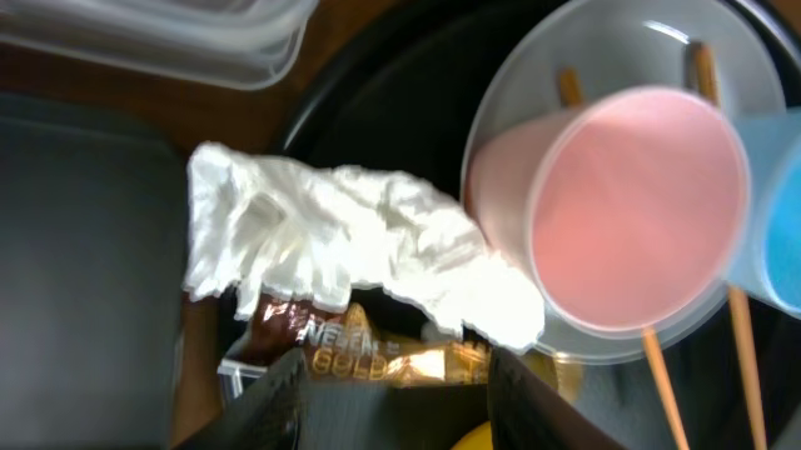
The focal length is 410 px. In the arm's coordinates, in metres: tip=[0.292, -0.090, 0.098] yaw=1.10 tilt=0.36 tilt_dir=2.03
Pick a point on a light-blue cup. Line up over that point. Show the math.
Light-blue cup: pixel (766, 266)
Going straight down, the gripper lands at: (360, 281)
Offset right in the picture ≈ 0.135 m
Offset up in the picture ≈ 0.013 m
Picture right, in the arm's axes = (cos(yaw), sin(yaw)) = (cos(1.10), sin(1.10)) = (0.454, 0.891)
Picture up, in the arm's axes = (-sin(yaw), cos(yaw)) = (-0.891, 0.454)
Move = offset right × picture right + offset up × picture up = 0.135 × (0.454, 0.891) + 0.013 × (-0.891, 0.454) = (0.050, 0.126) m
New position = tip + move = (0.292, -0.090) + (0.050, 0.126) = (0.342, 0.036) m
Distance to move = √(0.050² + 0.126²) = 0.136 m
Lined up already (within 0.02 m)? 0.136 ≥ 0.02, so no
